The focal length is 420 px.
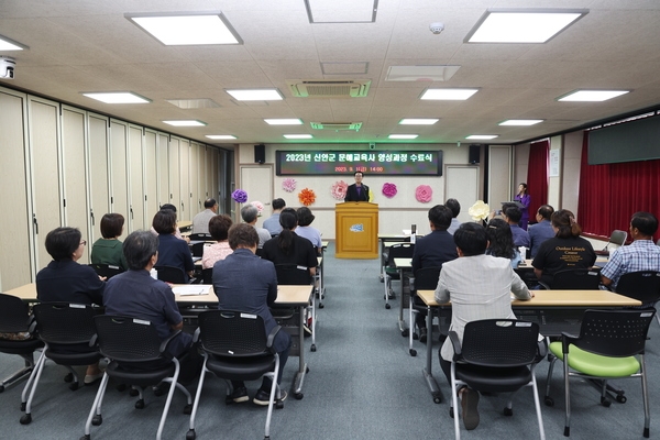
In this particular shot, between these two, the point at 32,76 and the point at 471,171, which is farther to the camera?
the point at 471,171

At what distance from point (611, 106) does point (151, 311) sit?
6988 millimetres

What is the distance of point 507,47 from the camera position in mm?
3707

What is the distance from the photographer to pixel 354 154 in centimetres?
1144

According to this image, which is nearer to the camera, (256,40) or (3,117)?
(256,40)

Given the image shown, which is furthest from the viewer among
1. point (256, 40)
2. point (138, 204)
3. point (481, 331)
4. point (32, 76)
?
point (138, 204)

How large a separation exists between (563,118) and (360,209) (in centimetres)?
401

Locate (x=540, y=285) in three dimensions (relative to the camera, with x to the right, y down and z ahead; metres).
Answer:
(2.17, 0.67, 4.27)

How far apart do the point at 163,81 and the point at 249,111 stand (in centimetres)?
202

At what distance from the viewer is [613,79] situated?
189 inches

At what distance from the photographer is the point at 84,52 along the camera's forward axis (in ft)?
12.8

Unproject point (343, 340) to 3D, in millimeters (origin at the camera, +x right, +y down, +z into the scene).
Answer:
(137, 1203, 4152)

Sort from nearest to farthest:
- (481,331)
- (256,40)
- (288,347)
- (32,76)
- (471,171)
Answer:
(481,331) → (288,347) → (256,40) → (32,76) → (471,171)

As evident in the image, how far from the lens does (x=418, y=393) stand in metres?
3.10

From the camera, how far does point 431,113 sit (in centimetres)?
704

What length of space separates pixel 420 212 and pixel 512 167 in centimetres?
293

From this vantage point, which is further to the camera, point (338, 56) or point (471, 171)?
point (471, 171)

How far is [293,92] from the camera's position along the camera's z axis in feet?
17.8

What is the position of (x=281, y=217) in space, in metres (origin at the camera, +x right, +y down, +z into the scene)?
(-0.51, -0.03, 4.36)

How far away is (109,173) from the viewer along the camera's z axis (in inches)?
293

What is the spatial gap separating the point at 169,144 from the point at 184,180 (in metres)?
1.20

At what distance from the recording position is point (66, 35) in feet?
11.4

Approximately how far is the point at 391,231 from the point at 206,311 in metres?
9.72
